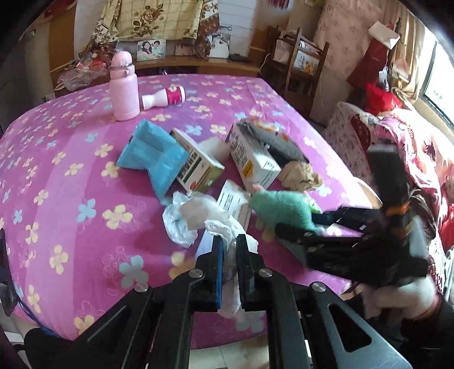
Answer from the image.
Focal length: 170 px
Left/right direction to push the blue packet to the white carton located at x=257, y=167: right.
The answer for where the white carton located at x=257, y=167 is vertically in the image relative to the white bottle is down.
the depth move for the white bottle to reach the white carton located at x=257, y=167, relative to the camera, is closer
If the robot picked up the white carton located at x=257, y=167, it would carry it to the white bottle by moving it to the left in the frame.
